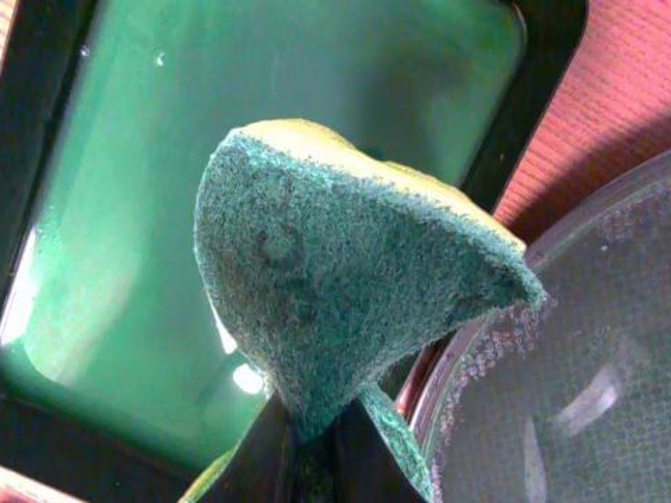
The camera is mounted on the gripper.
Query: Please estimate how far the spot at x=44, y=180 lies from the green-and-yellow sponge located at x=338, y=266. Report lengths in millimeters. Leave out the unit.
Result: 190
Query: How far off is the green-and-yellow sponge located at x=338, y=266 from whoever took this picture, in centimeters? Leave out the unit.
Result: 7.6
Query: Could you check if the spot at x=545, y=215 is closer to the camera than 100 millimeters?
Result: no
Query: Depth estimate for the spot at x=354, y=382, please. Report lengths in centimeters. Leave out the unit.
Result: 8.0
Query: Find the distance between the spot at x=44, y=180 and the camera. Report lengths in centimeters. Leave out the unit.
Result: 20.3
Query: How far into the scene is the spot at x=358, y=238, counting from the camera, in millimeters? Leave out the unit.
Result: 76
